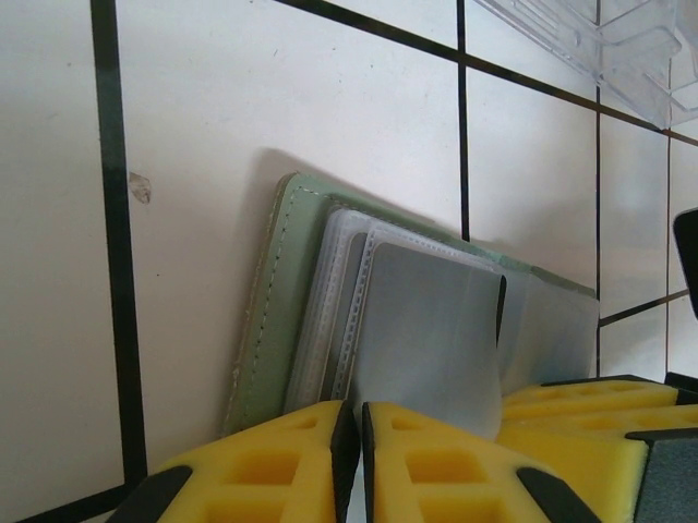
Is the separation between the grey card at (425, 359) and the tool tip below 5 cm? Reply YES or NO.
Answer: YES
